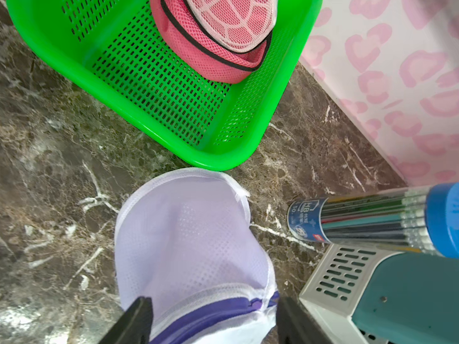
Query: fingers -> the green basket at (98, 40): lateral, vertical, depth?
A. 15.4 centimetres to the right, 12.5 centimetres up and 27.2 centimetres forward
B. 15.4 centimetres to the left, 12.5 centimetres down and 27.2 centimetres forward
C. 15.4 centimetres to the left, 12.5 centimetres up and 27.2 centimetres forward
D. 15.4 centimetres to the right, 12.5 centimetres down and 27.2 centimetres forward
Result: C
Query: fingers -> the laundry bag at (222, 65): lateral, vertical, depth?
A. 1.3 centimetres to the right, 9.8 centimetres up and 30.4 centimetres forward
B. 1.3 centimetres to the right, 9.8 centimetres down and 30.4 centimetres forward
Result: A
